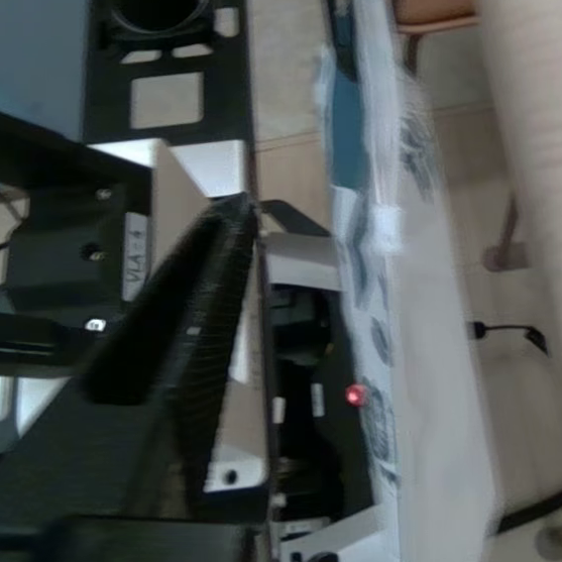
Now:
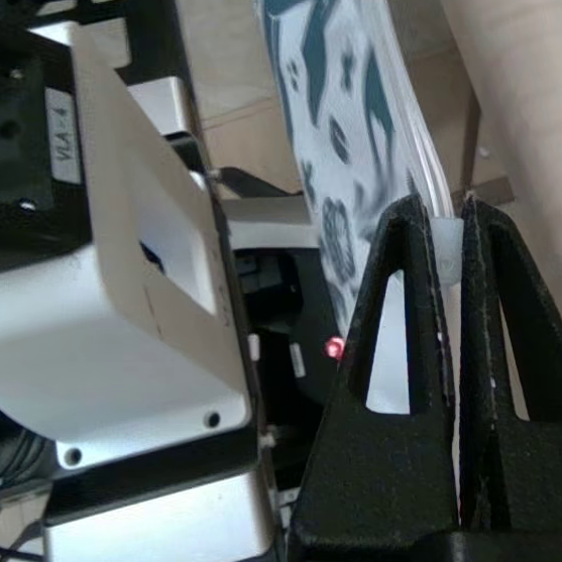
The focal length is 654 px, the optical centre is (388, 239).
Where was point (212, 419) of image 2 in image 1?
[230, 476]
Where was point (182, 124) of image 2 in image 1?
[240, 184]
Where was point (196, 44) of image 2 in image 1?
[264, 67]
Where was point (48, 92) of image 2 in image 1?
[128, 215]
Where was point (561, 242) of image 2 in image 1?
out of view
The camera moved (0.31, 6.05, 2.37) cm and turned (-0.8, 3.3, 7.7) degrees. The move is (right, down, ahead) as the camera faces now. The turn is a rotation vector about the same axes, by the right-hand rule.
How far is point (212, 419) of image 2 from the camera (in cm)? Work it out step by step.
Match in image 1: (230, 476)
Lens distortion: small
Without the rotation = (230, 476) rotated by (0.8, -3.3, -7.7) degrees = (224, 491)
Parallax in y = 491 - 419 = 72 px
Pixels from centre = 491 - 239 = 252 px
Depth = (focal length · move down - pixels from centre · move ahead) / parallax = (654 · 6.05 - 252 · 2.37) / 72 = (3956.7 - 597.24) / 72 = 3359.46 / 72 = 46.7 cm
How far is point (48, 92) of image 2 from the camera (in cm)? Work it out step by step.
Match in image 1: (128, 215)
Lens distortion: small
Without the rotation = (128, 215) rotated by (0.8, -3.3, -7.7) degrees = (82, 244)
Parallax in y = 244 - 92 = 152 px
Pixels from centre = 244 - 239 = 5 px
Depth = (focal length · move down - pixels from centre · move ahead) / parallax = (654 · 6.05 - 5 · 2.37) / 152 = (3956.7 - 11.85) / 152 = 3944.85 / 152 = 26.0 cm
